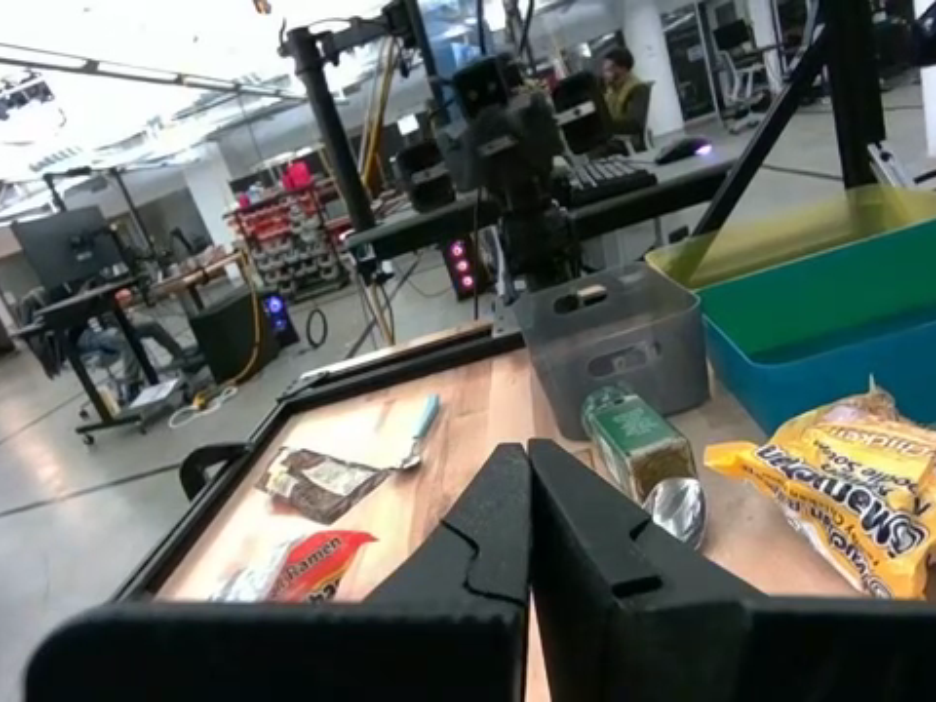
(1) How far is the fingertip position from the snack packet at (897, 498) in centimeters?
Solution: 23.9 cm.
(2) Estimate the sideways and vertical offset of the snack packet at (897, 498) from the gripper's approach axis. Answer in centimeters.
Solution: 17.5 cm to the right, 9.3 cm down.
